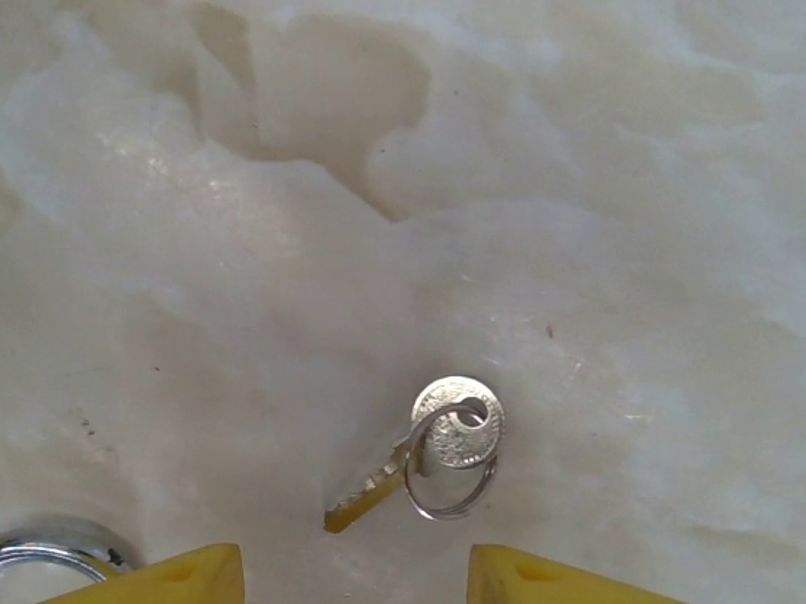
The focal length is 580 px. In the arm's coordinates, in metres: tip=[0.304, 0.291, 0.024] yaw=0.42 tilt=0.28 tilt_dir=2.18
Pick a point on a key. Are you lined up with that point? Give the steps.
Key: pixel (452, 426)
Spot straight below the gripper: (359, 528)
Offset right in the image: about 0.017 m
Offset up in the image: about 0.021 m
Image right, in the arm's axes = (cos(yaw), sin(yaw)) = (cos(0.42), sin(0.42)) = (0.913, 0.408)
Image up, in the arm's axes = (-sin(yaw), cos(yaw)) = (-0.408, 0.913)
Move = offset right * image right + offset up * image up = 0.017 * (0.913, 0.408) + 0.021 * (-0.408, 0.913) = (0.007, 0.026) m
Goal = tip + move = (0.304, 0.291) + (0.007, 0.026) = (0.311, 0.317) m
Distance to move = sqrt(0.007^2 + 0.026^2) = 0.027 m
Lined up (within 0.02 m)? 0.027 >= 0.02, so no
